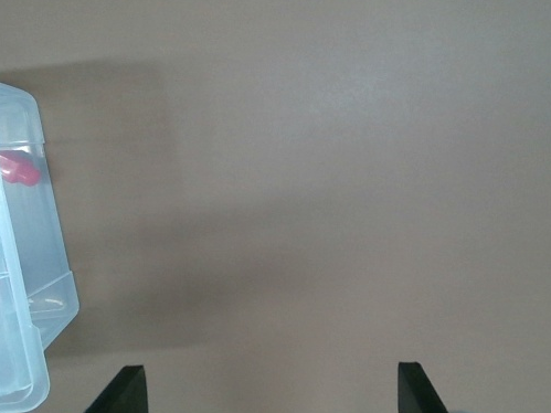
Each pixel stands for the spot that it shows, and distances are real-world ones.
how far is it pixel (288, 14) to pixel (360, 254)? About 346mm
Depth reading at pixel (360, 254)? About 618mm
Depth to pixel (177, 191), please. About 621mm
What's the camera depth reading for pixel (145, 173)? About 620mm
